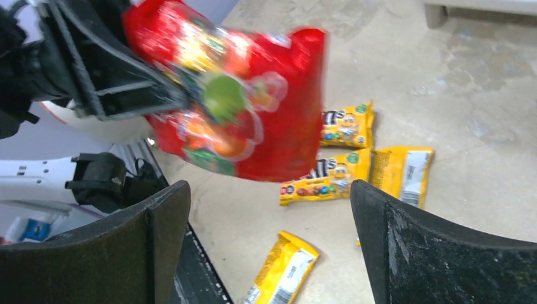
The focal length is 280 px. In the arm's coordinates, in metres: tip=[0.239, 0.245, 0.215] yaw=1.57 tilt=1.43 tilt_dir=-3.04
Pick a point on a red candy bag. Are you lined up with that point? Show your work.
Red candy bag: pixel (251, 74)
Spot straight below the gripper: (379, 246)
Error right in the image ≈ -0.010 m
Error up in the image ≈ 0.079 m
Image right, in the arm's axes = (cos(yaw), sin(yaw)) = (cos(1.57), sin(1.57)) = (0.001, 1.000)
Image up, in the arm's axes = (-sin(yaw), cos(yaw)) = (-1.000, 0.001)
Move = error right × image right + error up × image up = -0.010 × (0.001, 1.000) + 0.079 × (-1.000, 0.001) = (-0.079, -0.010) m
Target = tip + move = (0.239, 0.245) + (-0.079, -0.010) = (0.160, 0.235) m
Distance to move = √((-0.079)² + (-0.010)²) = 0.080 m
Lined up (within 0.02 m)? 0.080 ≥ 0.02, so no
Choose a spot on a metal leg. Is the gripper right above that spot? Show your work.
Metal leg: pixel (433, 19)
Spot straight below the gripper: (379, 246)
Error right in the image ≈ 0.126 m
Error up in the image ≈ 0.273 m
Image right, in the arm's axes = (cos(yaw), sin(yaw)) = (cos(1.57), sin(1.57)) = (0.001, 1.000)
Image up, in the arm's axes = (-sin(yaw), cos(yaw)) = (-1.000, 0.001)
Move = error right × image right + error up × image up = 0.126 × (0.001, 1.000) + 0.273 × (-1.000, 0.001) = (-0.273, 0.126) m
Target = tip + move = (0.239, 0.245) + (-0.273, 0.126) = (-0.034, 0.371) m
Distance to move = √((-0.273)² + 0.126²) = 0.301 m
Lined up (within 0.02 m)? 0.301 ≥ 0.02, so no
